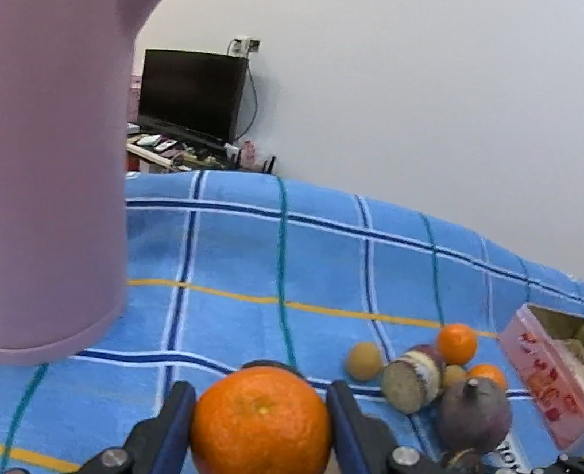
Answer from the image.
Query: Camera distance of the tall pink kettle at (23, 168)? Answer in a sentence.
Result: The tall pink kettle at (23, 168) is at a depth of 12.1 centimeters.
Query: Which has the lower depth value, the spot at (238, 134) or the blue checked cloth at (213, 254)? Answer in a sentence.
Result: Looking at the spot at (238, 134) and the blue checked cloth at (213, 254), what sits nearer the lens is the blue checked cloth at (213, 254).
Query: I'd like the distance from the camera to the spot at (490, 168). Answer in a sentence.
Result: The spot at (490, 168) sits 118.7 centimeters from the camera.
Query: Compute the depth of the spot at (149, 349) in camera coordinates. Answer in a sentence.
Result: The photo places the spot at (149, 349) at a depth of 18.8 centimeters.
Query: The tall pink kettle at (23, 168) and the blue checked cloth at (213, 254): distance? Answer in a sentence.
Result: As the crow flies, the tall pink kettle at (23, 168) to the blue checked cloth at (213, 254) is 17.7 centimeters.
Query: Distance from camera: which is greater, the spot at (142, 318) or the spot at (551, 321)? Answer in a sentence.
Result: Comparing how far the spot at (142, 318) and the spot at (551, 321) are from the camera, the farther is the spot at (551, 321).
